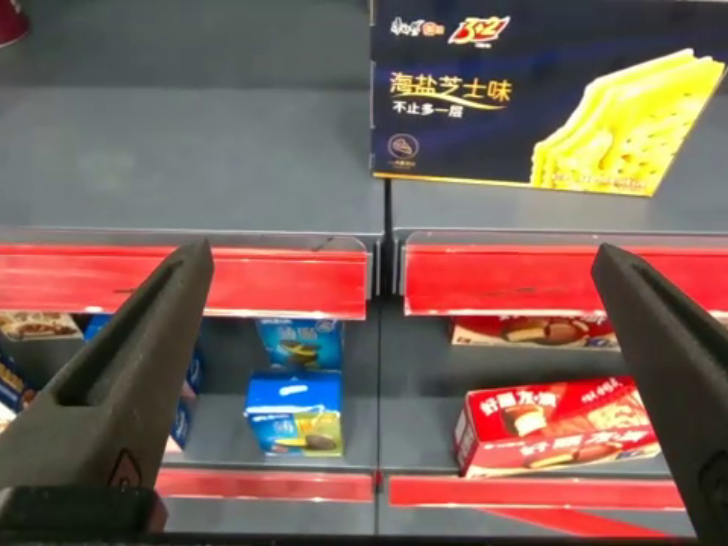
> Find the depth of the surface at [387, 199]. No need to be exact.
284 millimetres
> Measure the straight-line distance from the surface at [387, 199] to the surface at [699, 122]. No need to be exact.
214 millimetres
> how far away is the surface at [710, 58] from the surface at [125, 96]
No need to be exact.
347 millimetres
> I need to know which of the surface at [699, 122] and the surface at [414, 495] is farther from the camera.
The surface at [414, 495]
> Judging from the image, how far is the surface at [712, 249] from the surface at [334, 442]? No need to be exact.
429 millimetres
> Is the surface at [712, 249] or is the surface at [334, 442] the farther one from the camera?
The surface at [334, 442]
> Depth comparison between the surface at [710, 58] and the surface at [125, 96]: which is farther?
The surface at [125, 96]
